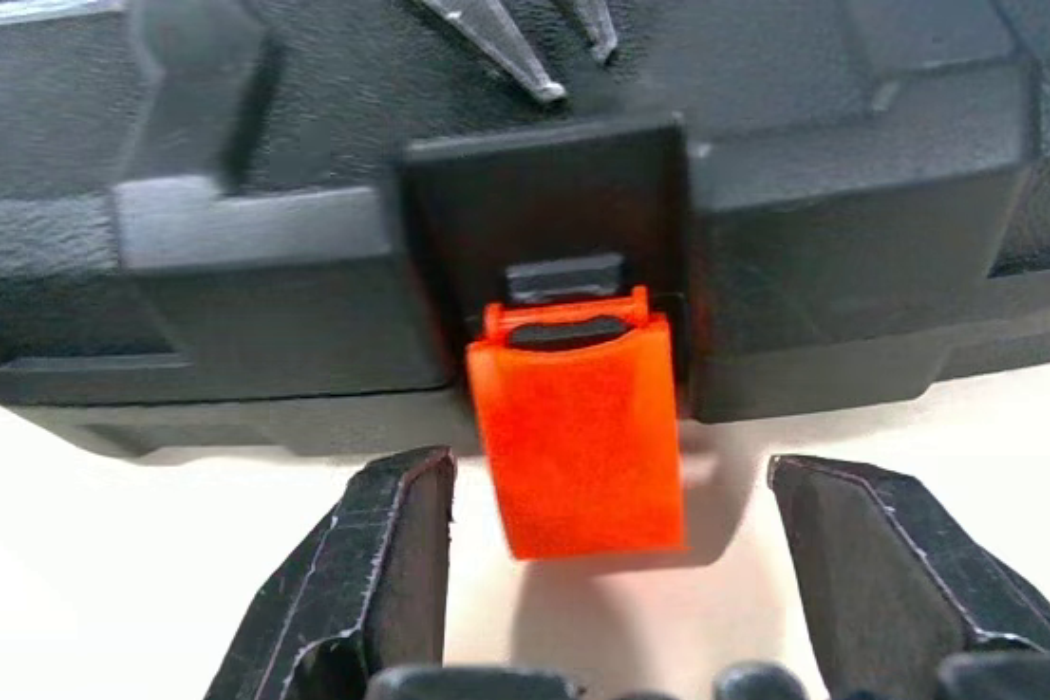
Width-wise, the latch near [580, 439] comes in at 1.0 in.
